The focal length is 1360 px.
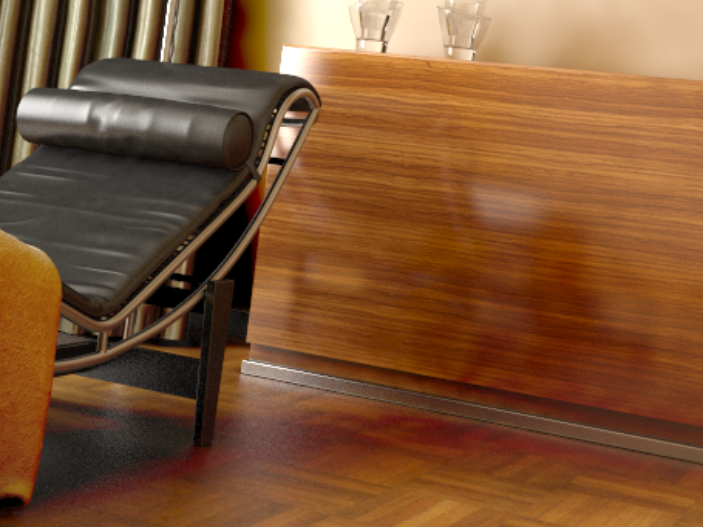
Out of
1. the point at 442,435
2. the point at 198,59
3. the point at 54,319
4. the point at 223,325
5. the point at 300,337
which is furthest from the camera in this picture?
the point at 198,59

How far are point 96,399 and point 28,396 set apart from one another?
3.06ft

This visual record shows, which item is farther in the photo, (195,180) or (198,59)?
(198,59)

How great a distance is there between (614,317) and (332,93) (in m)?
0.96

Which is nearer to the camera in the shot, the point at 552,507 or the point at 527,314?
the point at 552,507

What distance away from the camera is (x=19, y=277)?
2.37 meters

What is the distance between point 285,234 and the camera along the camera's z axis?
12.3 feet

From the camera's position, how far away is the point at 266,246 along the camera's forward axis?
12.4 feet

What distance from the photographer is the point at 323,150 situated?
369 cm

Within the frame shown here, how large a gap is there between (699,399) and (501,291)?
550mm

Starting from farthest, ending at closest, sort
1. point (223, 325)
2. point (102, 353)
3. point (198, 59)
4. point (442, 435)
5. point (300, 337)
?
point (198, 59) > point (300, 337) > point (442, 435) > point (223, 325) > point (102, 353)

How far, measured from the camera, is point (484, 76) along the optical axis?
3.48 m

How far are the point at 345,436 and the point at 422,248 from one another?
59 centimetres

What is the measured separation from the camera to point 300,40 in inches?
166

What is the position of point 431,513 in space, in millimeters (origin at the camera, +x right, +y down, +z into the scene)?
(152, 455, 2646)

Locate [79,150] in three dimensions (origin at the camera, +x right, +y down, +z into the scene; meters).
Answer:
(-0.63, -0.26, 3.21)

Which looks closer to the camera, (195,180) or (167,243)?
(167,243)

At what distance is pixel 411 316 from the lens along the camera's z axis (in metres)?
3.60

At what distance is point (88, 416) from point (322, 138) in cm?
98

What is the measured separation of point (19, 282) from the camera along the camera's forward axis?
237 cm

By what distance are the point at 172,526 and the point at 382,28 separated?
5.72 ft

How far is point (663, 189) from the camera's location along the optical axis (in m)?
3.29

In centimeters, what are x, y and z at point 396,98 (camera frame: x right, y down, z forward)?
(12, -43, 359)
